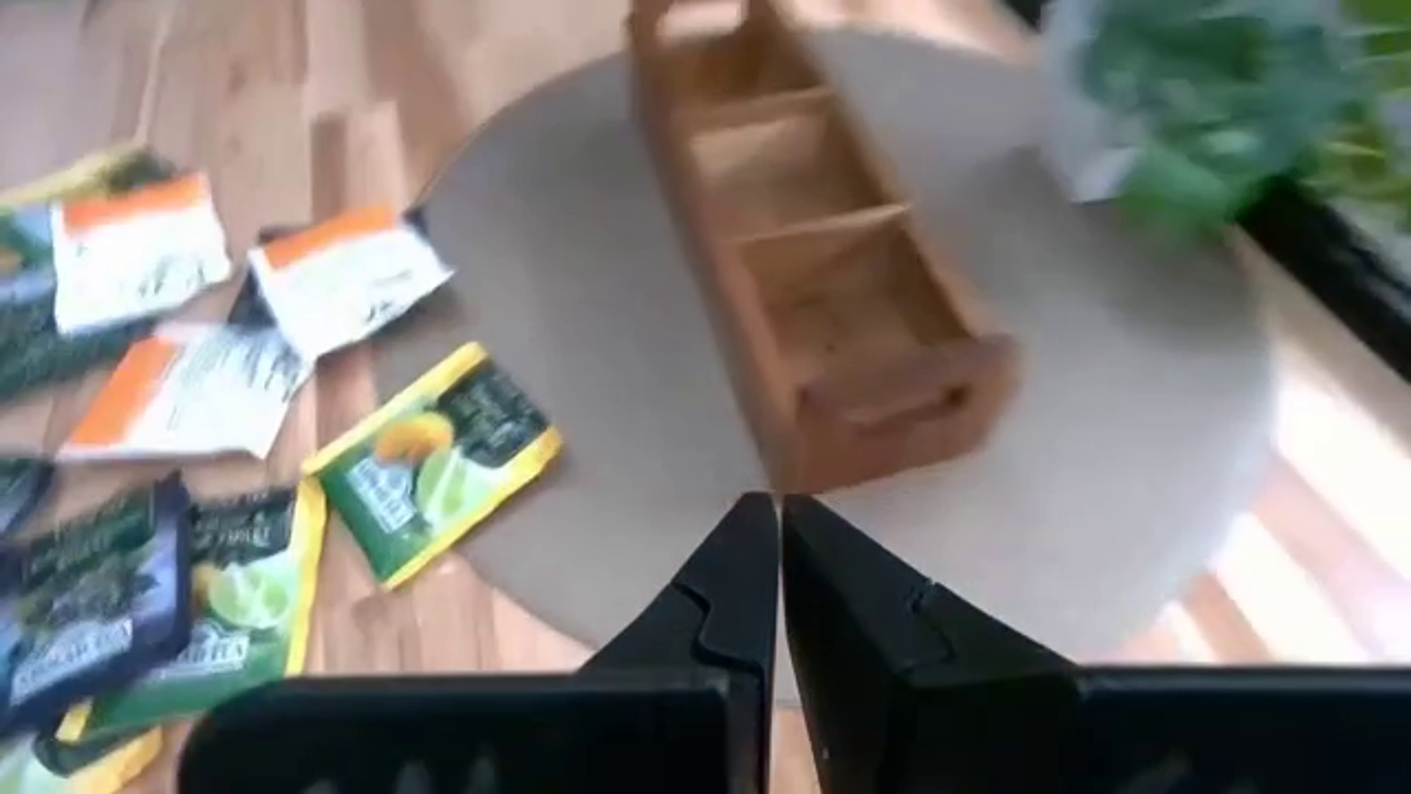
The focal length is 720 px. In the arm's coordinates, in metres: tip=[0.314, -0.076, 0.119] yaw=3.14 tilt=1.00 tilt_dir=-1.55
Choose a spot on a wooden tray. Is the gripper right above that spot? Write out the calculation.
Wooden tray: at (834, 276)
Spot straight below the gripper: (771, 718)
Error right in the picture ≈ 0.032 m
Error up in the picture ≈ 0.160 m
Picture right, in the arm's axes = (cos(yaw), sin(yaw)) = (cos(3.14), sin(3.14)) = (-1.000, 0.002)
Picture up, in the arm's axes = (-sin(yaw), cos(yaw)) = (-0.002, -1.000)
Move = error right × picture right + error up × picture up = 0.032 × (-1.000, 0.002) + 0.160 × (-0.002, -1.000) = (-0.032, -0.160) m
New position = tip + move = (0.314, -0.076) + (-0.032, -0.160) = (0.282, -0.236) m
Length of the move = √((-0.032)² + (-0.160)²) = 0.163 m
Lined up (within 0.02 m)? 0.163 ≥ 0.02, so no
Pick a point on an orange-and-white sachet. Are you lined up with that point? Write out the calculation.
Orange-and-white sachet: at (139, 241)
Spot straight below the gripper: (771, 718)
Error right in the picture ≈ -0.270 m
Error up in the picture ≈ 0.194 m
Picture right, in the arm's axes = (cos(yaw), sin(yaw)) = (cos(3.14), sin(3.14)) = (-1.000, 0.002)
Picture up, in the arm's axes = (-sin(yaw), cos(yaw)) = (-0.002, -1.000)
Move = error right × picture right + error up × picture up = -0.270 × (-1.000, 0.002) + 0.194 × (-0.002, -1.000) = (0.270, -0.195) m
New position = tip + move = (0.314, -0.076) + (0.270, -0.195) = (0.584, -0.271) m
Length of the move = √(0.270² + (-0.195)²) = 0.333 m
Lined up (within 0.02 m)? 0.333 ≥ 0.02, so no
